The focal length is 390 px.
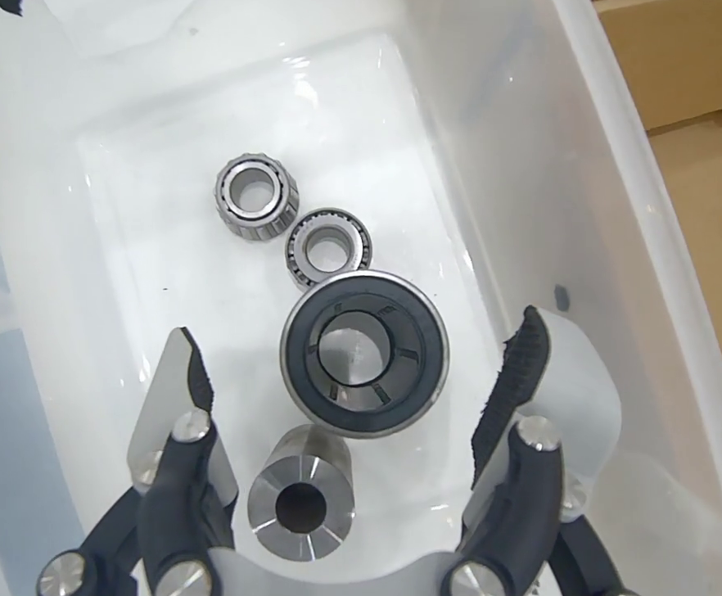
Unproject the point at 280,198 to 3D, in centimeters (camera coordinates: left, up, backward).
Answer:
(3.7, 4.5, -17.7)

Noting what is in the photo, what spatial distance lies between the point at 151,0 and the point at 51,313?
0.473ft

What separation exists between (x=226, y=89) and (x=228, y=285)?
98mm

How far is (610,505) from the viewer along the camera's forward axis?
14.6 centimetres

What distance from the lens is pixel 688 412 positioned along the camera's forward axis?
9.6cm

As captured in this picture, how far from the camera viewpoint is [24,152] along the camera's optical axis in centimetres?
18.5

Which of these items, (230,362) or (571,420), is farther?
(230,362)

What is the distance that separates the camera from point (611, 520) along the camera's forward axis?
14.8cm

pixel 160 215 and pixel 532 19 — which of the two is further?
pixel 160 215

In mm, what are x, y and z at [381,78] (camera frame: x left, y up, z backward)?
(-9, 109, -198)

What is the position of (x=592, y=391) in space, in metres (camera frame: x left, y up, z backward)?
(-0.050, -0.020, -0.084)

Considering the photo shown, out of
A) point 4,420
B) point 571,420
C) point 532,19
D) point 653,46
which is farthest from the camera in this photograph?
point 4,420

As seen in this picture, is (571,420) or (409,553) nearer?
(571,420)

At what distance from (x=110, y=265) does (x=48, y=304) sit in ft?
0.118

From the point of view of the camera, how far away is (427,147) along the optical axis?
0.638 ft

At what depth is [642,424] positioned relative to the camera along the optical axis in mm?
115

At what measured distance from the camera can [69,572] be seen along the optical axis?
0.065 metres

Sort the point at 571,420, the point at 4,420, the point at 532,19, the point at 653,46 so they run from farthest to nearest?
the point at 4,420
the point at 653,46
the point at 532,19
the point at 571,420

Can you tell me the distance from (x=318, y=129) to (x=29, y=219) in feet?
0.490

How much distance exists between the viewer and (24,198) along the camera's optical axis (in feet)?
0.607

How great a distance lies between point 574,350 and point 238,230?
147 millimetres

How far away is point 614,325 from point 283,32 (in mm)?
184

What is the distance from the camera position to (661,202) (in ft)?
0.307
